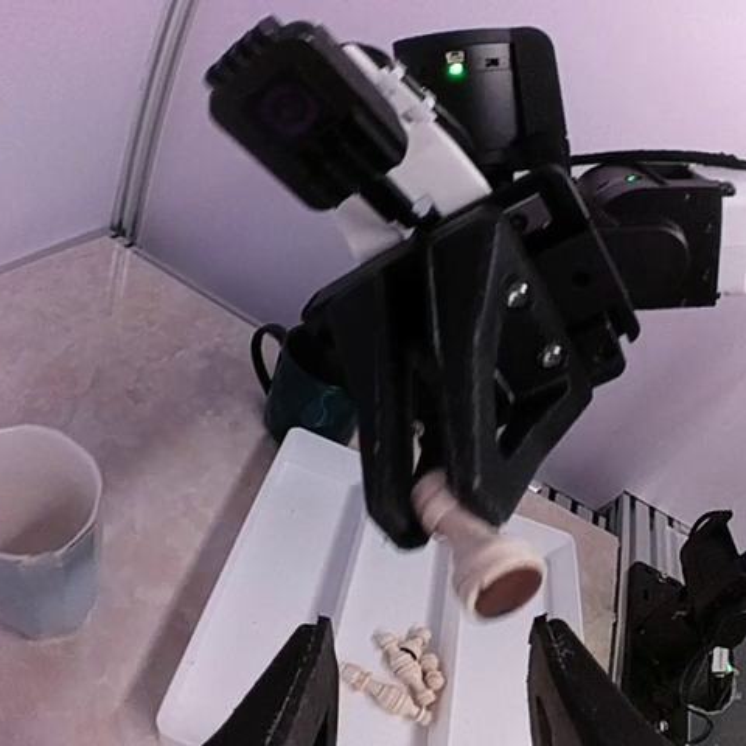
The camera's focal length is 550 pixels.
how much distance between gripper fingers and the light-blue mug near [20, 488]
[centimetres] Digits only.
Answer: 26.3
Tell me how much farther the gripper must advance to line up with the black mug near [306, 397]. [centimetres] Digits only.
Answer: 31.2
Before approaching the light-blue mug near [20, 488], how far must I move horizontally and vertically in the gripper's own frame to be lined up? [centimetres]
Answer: left by 22.0, then down by 7.4
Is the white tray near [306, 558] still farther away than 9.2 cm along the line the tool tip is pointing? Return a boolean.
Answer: true
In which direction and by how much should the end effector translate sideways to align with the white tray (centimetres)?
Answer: left by 8.6
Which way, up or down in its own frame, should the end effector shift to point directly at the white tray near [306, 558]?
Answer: down
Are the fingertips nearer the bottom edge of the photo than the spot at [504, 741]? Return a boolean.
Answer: false
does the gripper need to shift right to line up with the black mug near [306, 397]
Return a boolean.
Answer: false
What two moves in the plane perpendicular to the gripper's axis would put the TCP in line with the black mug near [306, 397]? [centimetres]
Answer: left by 9.2, then down by 11.6
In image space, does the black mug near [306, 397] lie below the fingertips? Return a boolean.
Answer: false
